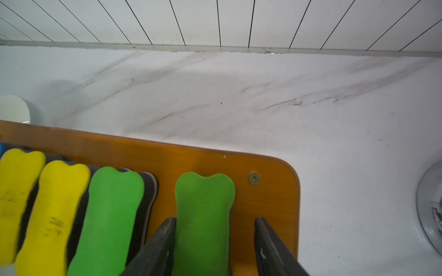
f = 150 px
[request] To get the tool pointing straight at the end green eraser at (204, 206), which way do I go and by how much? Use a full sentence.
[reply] For a straight-on approach to the end green eraser at (204, 206), shift the end effector 0.3 inches left and 0.5 inches up.
